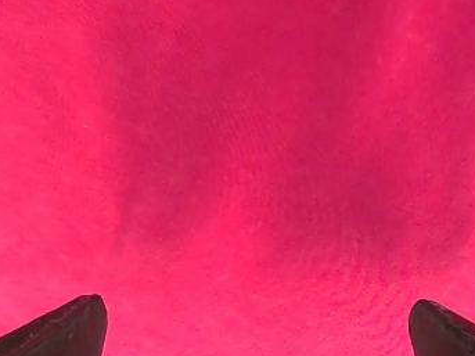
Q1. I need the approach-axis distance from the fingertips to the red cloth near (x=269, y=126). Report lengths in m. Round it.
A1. 0.03 m in the pointing direction.

